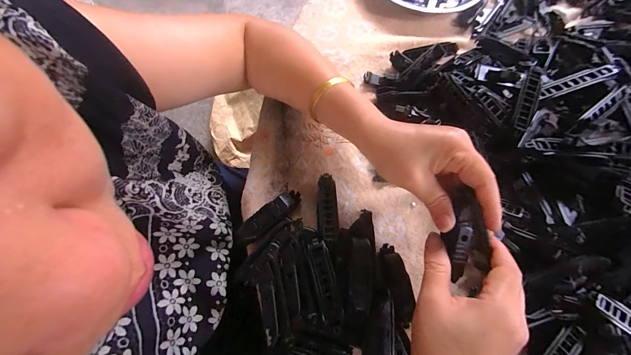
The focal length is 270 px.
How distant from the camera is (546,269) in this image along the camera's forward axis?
0.856ft

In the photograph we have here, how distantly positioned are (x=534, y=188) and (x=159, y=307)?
1.281ft

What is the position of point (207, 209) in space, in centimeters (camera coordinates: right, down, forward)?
(-12.6, 3.8, 31.6)

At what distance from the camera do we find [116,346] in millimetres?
218

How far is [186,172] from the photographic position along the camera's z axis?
30.9cm

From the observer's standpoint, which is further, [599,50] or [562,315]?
[599,50]

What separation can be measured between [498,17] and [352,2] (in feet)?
0.683

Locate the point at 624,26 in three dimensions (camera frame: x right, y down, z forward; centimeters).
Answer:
(43.1, -21.0, 37.6)

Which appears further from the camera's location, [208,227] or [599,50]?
[599,50]

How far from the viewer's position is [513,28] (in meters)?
0.383

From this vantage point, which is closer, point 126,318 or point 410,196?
point 126,318

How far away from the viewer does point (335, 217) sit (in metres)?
0.284

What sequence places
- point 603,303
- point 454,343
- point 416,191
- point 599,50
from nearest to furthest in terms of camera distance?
point 454,343, point 416,191, point 603,303, point 599,50

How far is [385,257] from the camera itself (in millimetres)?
282

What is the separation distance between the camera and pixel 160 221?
261mm

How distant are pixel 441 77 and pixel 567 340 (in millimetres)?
284

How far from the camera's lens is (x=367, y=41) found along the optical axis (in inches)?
14.86

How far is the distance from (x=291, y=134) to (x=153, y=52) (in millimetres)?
160

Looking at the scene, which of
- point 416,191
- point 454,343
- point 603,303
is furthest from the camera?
point 603,303

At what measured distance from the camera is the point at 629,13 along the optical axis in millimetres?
381

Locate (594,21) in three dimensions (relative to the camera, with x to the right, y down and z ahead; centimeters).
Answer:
(40.0, -22.3, 38.7)

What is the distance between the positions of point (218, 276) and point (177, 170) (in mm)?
125

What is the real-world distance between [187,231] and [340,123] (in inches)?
7.50
